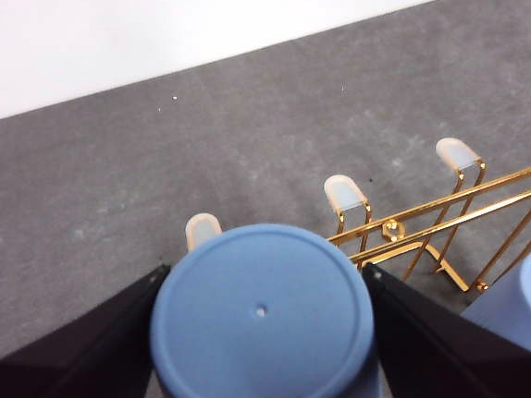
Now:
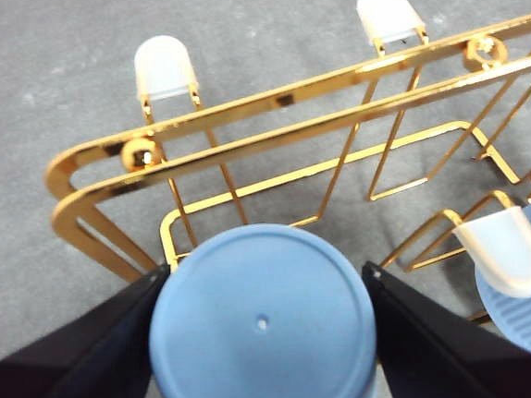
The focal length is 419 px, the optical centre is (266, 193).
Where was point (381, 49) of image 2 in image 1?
[340, 215]
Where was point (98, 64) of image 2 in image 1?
[134, 204]
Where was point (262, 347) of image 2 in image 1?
moved
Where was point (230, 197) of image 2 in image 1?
hidden
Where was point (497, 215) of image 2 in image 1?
hidden
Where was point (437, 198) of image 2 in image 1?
hidden
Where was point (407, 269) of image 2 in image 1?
hidden
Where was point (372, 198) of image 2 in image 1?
hidden
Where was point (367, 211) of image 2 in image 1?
hidden
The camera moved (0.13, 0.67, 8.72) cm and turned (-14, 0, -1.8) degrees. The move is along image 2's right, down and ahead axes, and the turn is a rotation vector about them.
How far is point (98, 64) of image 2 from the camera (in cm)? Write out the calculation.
In image 1: (134, 204)
Lens distortion: small
Corrected for the turn = (134, 204) rotated by (14, 0, 1.8) degrees = (132, 96)
Disparity in x = 132 − 98 = 34 px
Pixels from centre = 132 − 266 = -134 px
Depth = (focal length × move right − pixels from centre × move ahead) ÷ disparity = (419 × 0.13 − (-134) × 8.72) ÷ 34 = (54.47 − (-1168.48)) ÷ 34 = 1222.95 ÷ 34 = 36.0 cm
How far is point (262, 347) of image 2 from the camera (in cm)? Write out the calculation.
In image 1: it moved, so can't triangulate
Depth ≈ 9.7 cm
